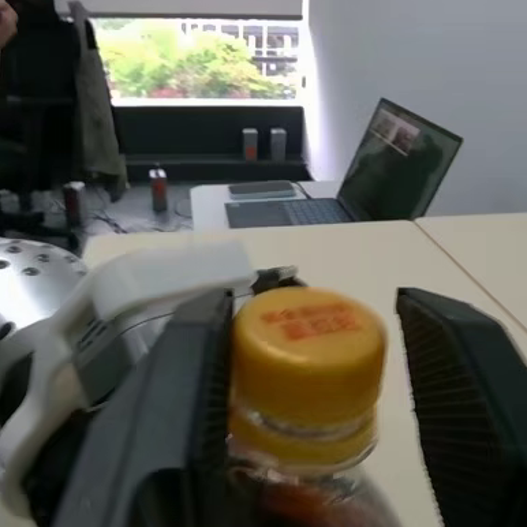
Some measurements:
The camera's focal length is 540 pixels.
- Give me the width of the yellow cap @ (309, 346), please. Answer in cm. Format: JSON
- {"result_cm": 2.3}
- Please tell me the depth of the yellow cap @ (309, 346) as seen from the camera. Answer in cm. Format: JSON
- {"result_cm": 8.2}
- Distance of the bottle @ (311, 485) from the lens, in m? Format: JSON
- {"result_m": 0.088}
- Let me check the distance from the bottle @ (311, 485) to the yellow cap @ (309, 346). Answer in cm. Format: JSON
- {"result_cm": 2.5}
